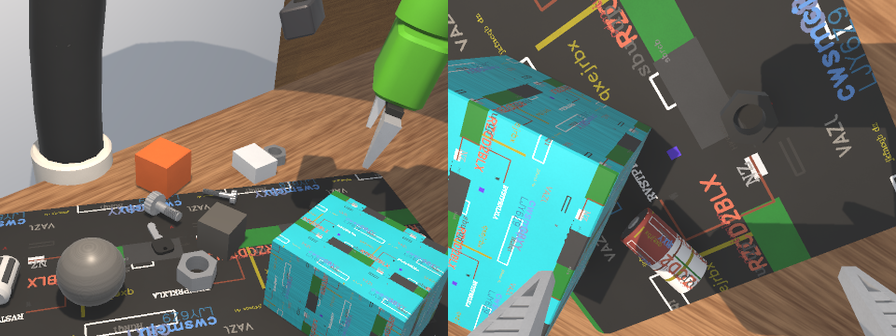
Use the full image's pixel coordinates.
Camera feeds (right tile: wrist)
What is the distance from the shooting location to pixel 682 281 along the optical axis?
0.213 metres

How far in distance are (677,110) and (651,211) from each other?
2.41 inches

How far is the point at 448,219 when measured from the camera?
15.5cm

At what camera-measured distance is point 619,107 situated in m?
0.208

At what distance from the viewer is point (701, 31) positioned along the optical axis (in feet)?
0.624

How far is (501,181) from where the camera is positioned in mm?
145

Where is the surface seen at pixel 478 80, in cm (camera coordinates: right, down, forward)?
(-8.5, -3.8, 15.6)

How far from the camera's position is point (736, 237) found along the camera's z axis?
0.228 metres

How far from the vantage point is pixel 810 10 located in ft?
0.596

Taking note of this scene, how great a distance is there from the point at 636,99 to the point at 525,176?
8.5cm

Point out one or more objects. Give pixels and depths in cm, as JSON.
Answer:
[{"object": "battery", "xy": [664, 251], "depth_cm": 20.9}, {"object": "box", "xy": [494, 186], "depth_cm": 14.7}]

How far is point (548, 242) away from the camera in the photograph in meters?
0.153

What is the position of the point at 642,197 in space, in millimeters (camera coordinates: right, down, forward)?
(-19, 18, 226)

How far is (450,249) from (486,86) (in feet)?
0.245

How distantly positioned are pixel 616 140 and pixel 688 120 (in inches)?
2.14
